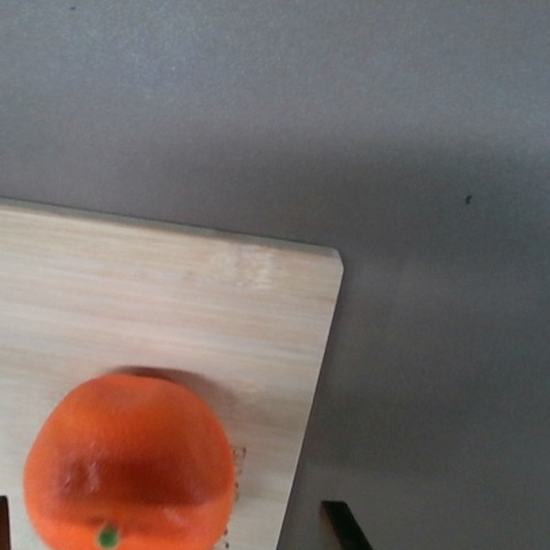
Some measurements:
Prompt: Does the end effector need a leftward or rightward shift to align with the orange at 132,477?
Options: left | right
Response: left

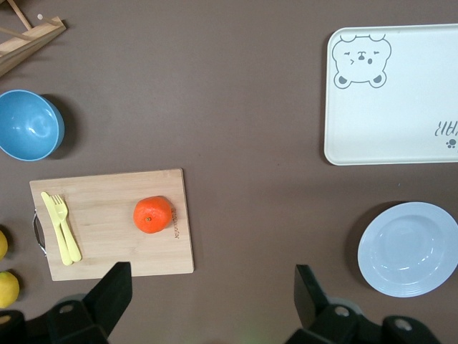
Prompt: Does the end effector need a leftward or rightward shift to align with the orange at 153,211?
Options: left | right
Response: left

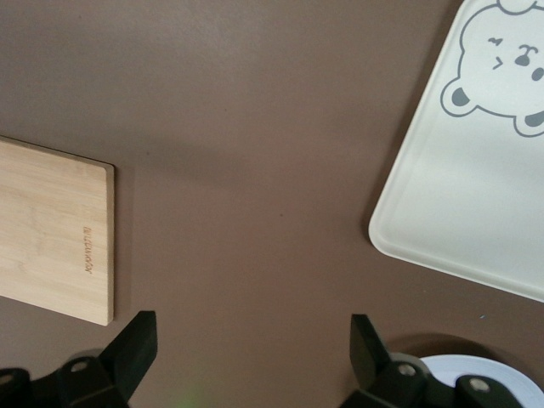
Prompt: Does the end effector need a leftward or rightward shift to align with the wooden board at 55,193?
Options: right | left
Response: left

